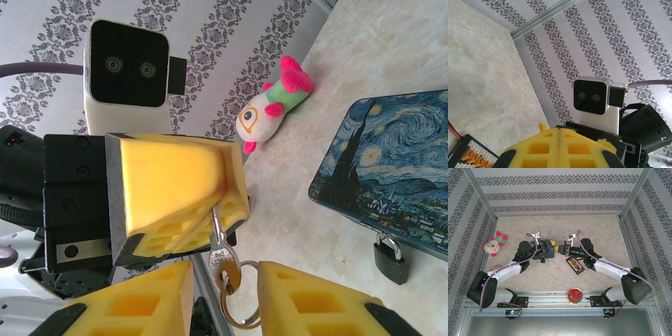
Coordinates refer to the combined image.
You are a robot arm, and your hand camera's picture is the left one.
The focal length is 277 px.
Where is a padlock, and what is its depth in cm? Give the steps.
Position in the image: (390, 258)
Edges: (377, 235), (402, 283)
Span in pixels = √((402 − 377)² + (283 − 235)²) = 54 px
Real span ≈ 4.8 cm
Distance = focal length × real span ÷ span in pixels = 277 × 4.8 ÷ 54 = 24.6 cm
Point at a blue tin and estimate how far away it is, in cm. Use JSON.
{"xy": [392, 168], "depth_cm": 23.7}
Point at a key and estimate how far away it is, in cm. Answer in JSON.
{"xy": [222, 258], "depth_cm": 10.0}
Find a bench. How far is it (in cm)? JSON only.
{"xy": [301, 211], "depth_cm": 42.4}
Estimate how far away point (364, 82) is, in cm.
43.5
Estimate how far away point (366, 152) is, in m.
0.269
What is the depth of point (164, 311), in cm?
6.2
